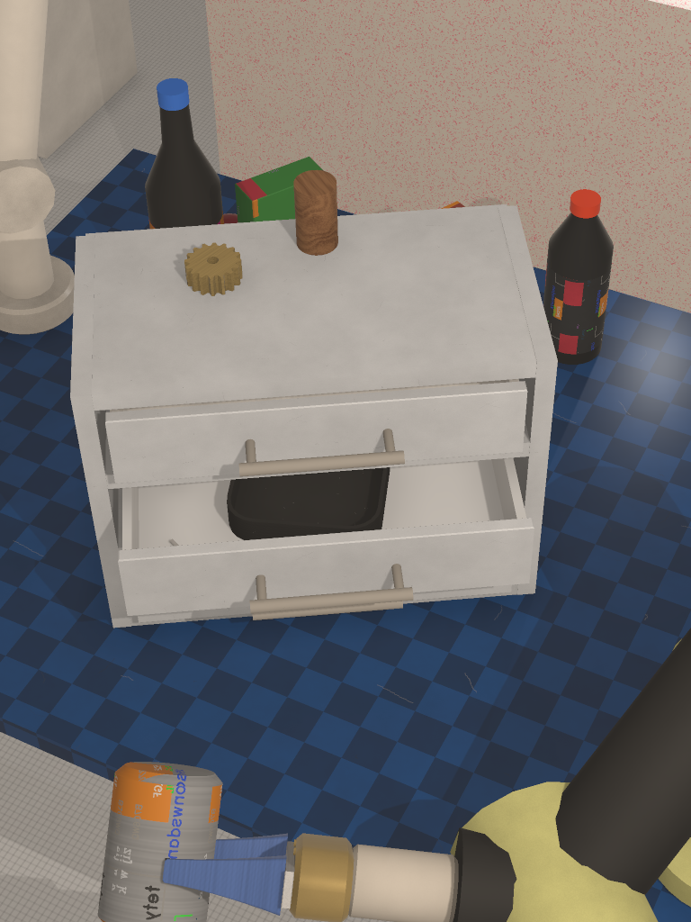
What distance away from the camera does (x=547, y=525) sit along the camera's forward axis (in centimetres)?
161.7

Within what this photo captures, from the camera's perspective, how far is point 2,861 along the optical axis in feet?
6.97

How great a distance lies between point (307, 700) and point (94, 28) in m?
2.04

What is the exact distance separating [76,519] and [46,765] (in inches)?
27.50

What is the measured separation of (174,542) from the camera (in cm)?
145.6

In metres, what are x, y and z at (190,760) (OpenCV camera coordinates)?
(-0.132, 0.255, 1.436)

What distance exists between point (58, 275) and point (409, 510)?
0.57 meters

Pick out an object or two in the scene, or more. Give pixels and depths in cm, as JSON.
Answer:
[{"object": "bottle", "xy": [578, 281], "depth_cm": 169.4}]

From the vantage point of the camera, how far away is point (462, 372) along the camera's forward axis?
1.35 m

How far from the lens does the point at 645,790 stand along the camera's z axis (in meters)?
1.09

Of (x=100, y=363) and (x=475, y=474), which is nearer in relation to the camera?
(x=100, y=363)

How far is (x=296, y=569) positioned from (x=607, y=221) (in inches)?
34.01

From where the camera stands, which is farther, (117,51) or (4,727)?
(117,51)

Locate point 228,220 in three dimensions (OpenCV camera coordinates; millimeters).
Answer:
(-129, -265, 1850)

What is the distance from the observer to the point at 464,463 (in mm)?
1522

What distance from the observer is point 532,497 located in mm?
1463

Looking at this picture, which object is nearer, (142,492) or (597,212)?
(142,492)

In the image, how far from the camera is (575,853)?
1.09 meters
